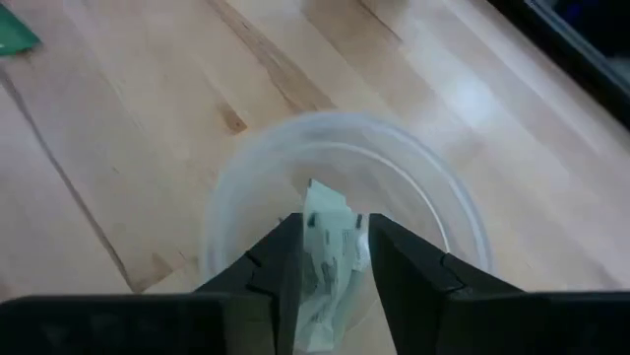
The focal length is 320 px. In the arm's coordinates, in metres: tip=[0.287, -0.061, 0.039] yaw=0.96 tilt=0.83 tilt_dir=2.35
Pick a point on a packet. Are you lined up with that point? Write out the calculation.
Packet: pixel (328, 235)
Spot straight below the gripper: (333, 241)
Gap right in the picture ≈ -0.003 m
Gap up in the picture ≈ 0.002 m
Picture right, in the arm's axes = (cos(yaw), sin(yaw)) = (cos(0.96), sin(0.96)) = (0.574, 0.819)
Picture up, in the arm's axes = (-sin(yaw), cos(yaw)) = (-0.819, 0.574)
Move = gap right × picture right + gap up × picture up = -0.003 × (0.574, 0.819) + 0.002 × (-0.819, 0.574) = (-0.003, -0.001) m
Target = tip + move = (0.287, -0.061) + (-0.003, -0.001) = (0.284, -0.062) m
Distance to move = √((-0.003)² + (-0.001)²) = 0.003 m
Lined up (within 0.02 m)? 0.003 < 0.02, so yes
